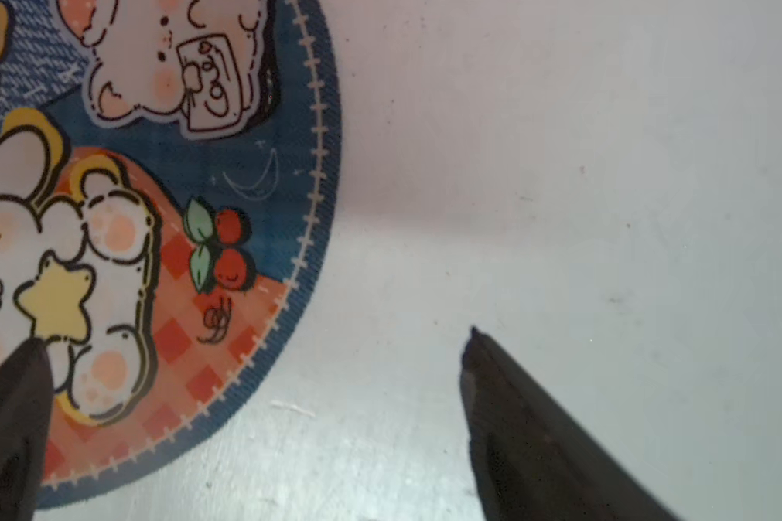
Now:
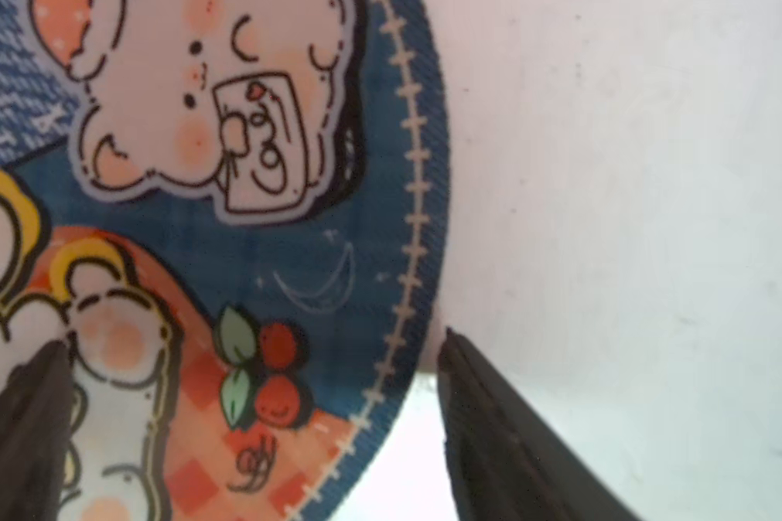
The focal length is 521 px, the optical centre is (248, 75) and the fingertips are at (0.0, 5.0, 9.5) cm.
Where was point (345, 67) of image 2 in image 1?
[263, 28]
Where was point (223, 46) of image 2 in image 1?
[182, 19]
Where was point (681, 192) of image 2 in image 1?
[505, 102]
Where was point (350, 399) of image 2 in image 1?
[283, 265]
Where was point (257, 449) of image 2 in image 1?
[217, 308]
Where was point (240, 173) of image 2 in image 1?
[197, 103]
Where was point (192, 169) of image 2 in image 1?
[165, 103]
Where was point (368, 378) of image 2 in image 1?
[294, 249]
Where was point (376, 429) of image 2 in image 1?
[303, 289]
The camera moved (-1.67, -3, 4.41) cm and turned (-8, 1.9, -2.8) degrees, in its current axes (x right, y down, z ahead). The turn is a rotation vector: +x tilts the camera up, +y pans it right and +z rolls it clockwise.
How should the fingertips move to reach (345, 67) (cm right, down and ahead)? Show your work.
In image 1: (263, 28)
Lens distortion: small
Corrected for the turn = (263, 28) rotated by (8, -1.9, 2.8) degrees = (250, -46)
Shift in y = -46 - 67 = -113 px
Pixels from centre = -46 - 75 = -121 px
Depth = (focal length · move down - pixels from centre · move ahead) / shift = (521 · (-3) - (-121) · 4.41) / (-113) = (-1563 - (-533.61)) / (-113) = -1029.39 / (-113) = 9.1 cm
Right of the camera = (x - centre x) · depth / focal length = (345 - 248) · 9.1 / 521 = 1.7 cm
Down from the camera = (y - centre y) · depth / focal length = (67 - 75) · 9.1 / 521 = -0.1 cm
From the fingertips = (right, down, depth) - fingertips = (1.7, -0.1, 9.1) - (0.0, 5.0, 9.5) = (1.7, -5.1, -0.4) cm
If I closed now, would that point be between the fingertips? no
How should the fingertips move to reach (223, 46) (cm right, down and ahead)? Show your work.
In image 1: (182, 19)
Lens distortion: small
Corrected for the turn = (182, 19) rotated by (8, -1.9, 2.8) degrees = (167, -60)
Shift in y = -60 - 46 = -106 px
Pixels from centre = -60 - 75 = -135 px
Depth = (focal length · move down - pixels from centre · move ahead) / shift = (521 · (-3) - (-135) · 4.41) / (-106) = (-1563 - (-595.35)) / (-106) = -967.65 / (-106) = 9.1 cm
Right of the camera = (x - centre x) · depth / focal length = (223 - 248) · 9.1 / 521 = -0.4 cm
Down from the camera = (y - centre y) · depth / focal length = (46 - 75) · 9.1 / 521 = -0.5 cm
From the fingertips = (right, down, depth) - fingertips = (-0.4, -0.5, 9.1) - (0.0, 5.0, 9.5) = (-0.4, -5.5, -0.4) cm
If I closed now, would that point be between the fingertips? no
